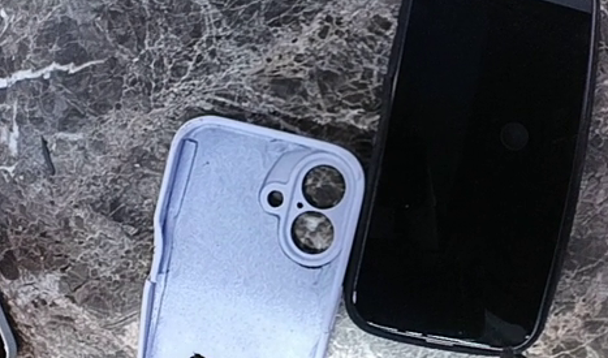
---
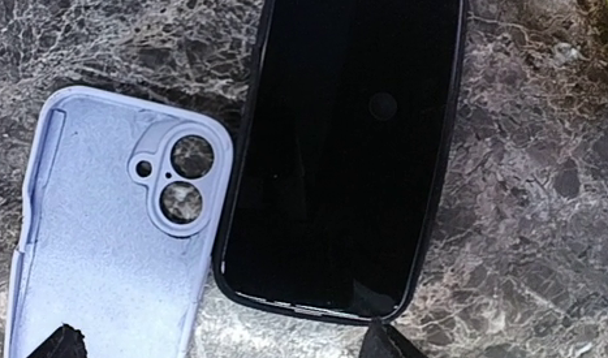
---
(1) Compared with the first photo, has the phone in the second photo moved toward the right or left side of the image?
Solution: Left.
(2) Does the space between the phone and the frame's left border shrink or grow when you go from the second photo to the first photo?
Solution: Grow.
